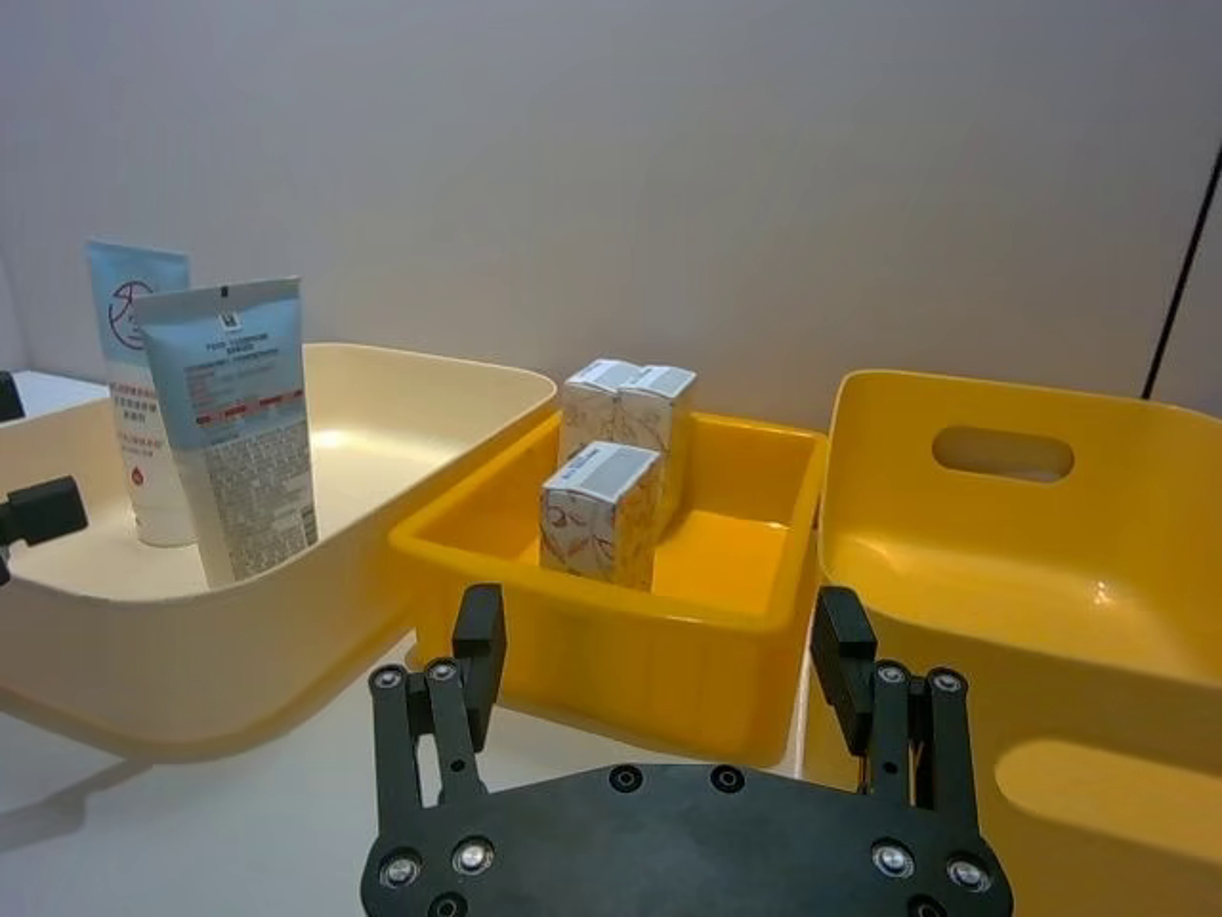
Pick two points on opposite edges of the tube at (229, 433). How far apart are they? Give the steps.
Real span ≈ 5.8 cm
Opposite edges: (170, 443), (306, 422)
Span in the image = √((306 − 170)² + (443 − 422)²) = 138 px
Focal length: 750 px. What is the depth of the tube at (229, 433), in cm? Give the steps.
Depth = focal length × real span / span in the image = 750 × 5.8 / 138 = 31.5 cm
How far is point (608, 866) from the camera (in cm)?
10.8
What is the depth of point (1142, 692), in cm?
19.3
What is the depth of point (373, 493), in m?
0.543
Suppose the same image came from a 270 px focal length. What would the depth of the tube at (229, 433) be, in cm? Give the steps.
Depth = focal length × real span / span in the image = 270 × 5.8 / 138 = 11.3 cm
